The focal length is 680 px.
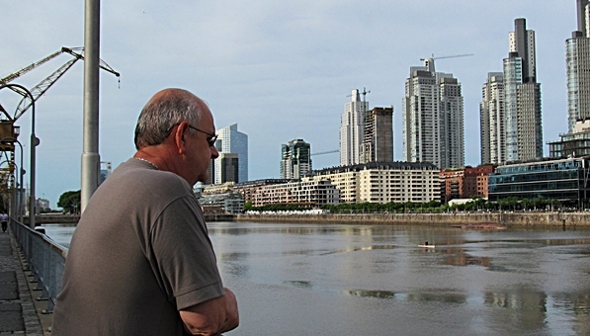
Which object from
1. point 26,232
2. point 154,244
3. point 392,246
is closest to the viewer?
point 154,244

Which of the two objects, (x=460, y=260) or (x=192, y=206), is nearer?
(x=192, y=206)

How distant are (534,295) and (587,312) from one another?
12.2 ft

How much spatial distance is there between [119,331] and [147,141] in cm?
77

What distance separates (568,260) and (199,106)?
39.5 meters

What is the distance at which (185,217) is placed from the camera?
2.29 m

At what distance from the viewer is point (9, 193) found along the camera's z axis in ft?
183

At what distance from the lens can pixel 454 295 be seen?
78.8 ft

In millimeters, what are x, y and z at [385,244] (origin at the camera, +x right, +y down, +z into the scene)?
(7896, 6652, 59113)

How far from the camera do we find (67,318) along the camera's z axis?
2.50 metres

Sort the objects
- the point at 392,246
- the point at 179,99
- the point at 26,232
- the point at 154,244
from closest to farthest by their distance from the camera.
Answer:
the point at 154,244 → the point at 179,99 → the point at 26,232 → the point at 392,246

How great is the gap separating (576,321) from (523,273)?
43.4 feet

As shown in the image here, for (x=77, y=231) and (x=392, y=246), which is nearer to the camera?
(x=77, y=231)

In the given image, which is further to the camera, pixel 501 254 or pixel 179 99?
pixel 501 254

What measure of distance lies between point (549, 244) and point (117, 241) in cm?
5672

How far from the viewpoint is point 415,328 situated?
17.8 metres

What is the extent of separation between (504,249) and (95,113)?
46.5m

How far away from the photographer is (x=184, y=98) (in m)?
2.72

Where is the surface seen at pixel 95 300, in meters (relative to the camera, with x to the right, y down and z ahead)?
(-0.70, 0.46, 2.40)

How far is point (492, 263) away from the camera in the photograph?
37.3 metres

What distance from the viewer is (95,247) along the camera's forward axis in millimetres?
2412

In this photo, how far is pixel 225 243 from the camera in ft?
210

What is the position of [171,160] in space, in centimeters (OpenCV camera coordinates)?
(-49, -3, 273)
